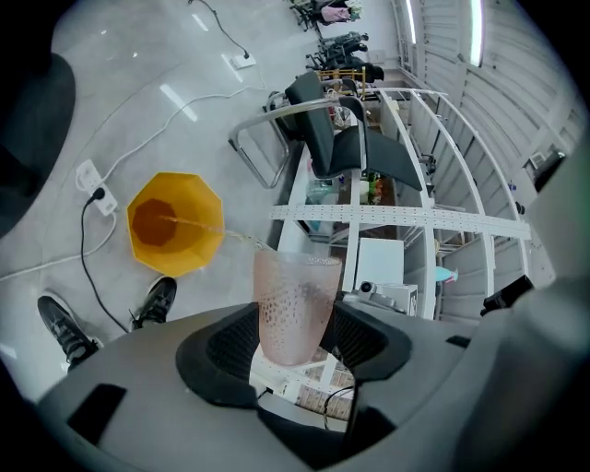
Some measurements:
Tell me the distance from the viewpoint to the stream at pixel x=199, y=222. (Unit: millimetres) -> 382
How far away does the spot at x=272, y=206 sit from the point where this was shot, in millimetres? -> 1027
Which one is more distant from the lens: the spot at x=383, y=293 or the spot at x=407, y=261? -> spot at x=407, y=261
